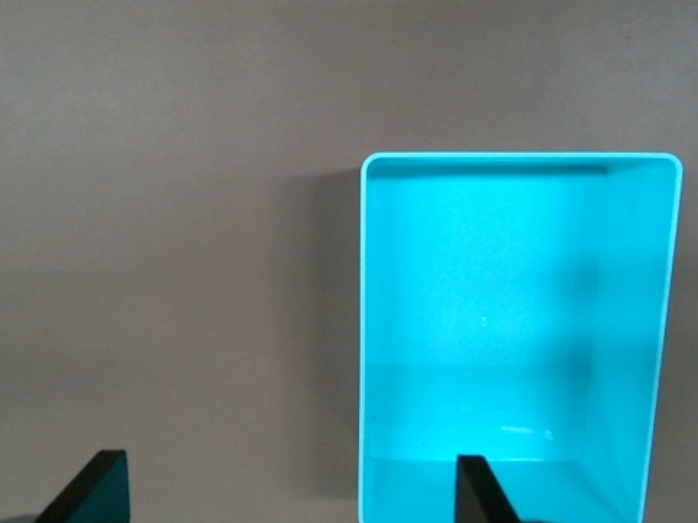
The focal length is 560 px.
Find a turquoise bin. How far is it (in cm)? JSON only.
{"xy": [514, 280], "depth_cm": 53.1}
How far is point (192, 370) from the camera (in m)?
0.557
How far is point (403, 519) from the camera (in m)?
0.482
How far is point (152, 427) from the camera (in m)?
0.570
